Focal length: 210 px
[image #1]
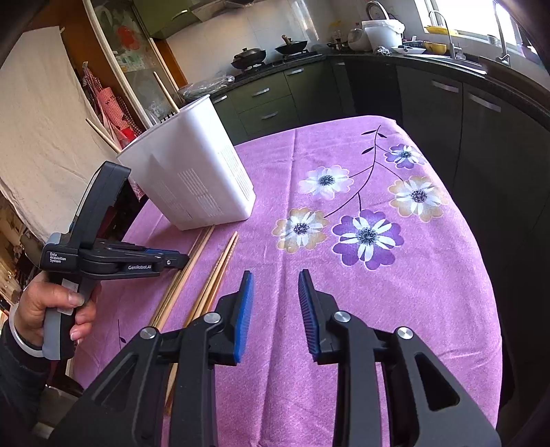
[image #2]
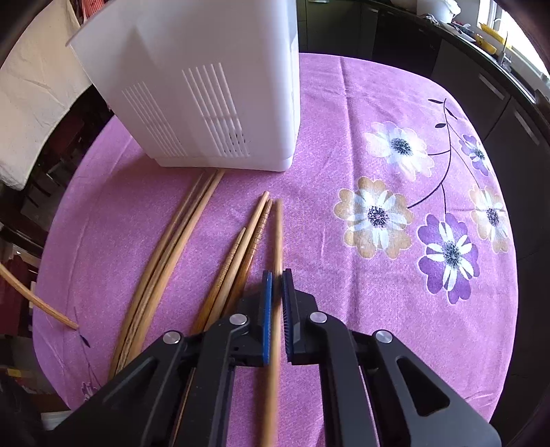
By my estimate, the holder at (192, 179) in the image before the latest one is 22.6 cm from the camera.
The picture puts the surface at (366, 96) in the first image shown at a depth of 105.9 cm.
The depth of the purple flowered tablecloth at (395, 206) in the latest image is 14.0 cm.
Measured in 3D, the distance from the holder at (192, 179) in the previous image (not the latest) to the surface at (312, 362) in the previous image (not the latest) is 21.9 cm.
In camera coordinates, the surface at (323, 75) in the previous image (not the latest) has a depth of 134.4 cm.
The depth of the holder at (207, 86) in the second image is 9.0 cm.
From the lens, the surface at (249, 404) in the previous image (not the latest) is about 12.3 cm away.
